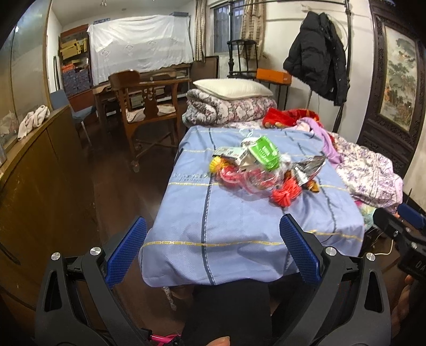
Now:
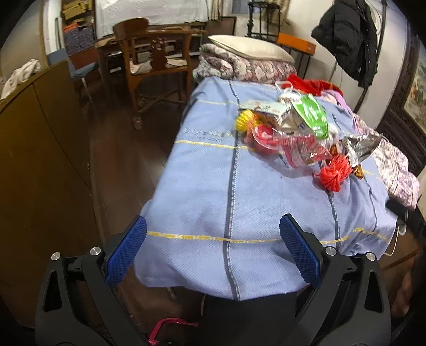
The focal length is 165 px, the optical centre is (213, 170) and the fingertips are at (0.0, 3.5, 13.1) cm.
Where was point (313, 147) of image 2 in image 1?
[263, 177]
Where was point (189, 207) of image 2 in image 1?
[178, 224]
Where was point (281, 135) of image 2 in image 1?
[240, 172]
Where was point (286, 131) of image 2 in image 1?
[242, 168]
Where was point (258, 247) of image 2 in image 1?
[226, 248]
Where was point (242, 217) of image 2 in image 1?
[212, 228]
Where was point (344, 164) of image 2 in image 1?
[291, 184]
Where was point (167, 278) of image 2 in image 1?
[164, 276]
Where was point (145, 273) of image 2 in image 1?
[149, 274]
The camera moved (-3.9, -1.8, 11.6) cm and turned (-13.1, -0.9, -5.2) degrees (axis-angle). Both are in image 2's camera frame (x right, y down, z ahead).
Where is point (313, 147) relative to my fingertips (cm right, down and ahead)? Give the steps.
Same point in image 1: (263, 177)
Lens distortion: too large to triangulate
Estimated depth ≈ 22.0 cm
Right of the camera ≈ 15.5 cm
Down from the camera ≈ -3.5 cm
Offset = (right, down, depth) - fingertips = (15.5, -3.5, 22.0) - (0.0, 3.5, 13.1) = (15.5, -7.0, 8.9) cm
If I closed now, would that point be between the fingertips? no
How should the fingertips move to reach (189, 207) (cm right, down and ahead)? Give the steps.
Same point in image 1: (178, 224)
Lens distortion: too large to triangulate
Estimated depth ≈ 20.3 cm
Right of the camera ≈ -3.1 cm
Down from the camera ≈ 4.7 cm
Offset = (right, down, depth) - fingertips = (-3.1, 4.7, 20.3) - (0.0, 3.5, 13.1) = (-3.1, 1.2, 7.2) cm
If I closed now, would that point be between the fingertips? no
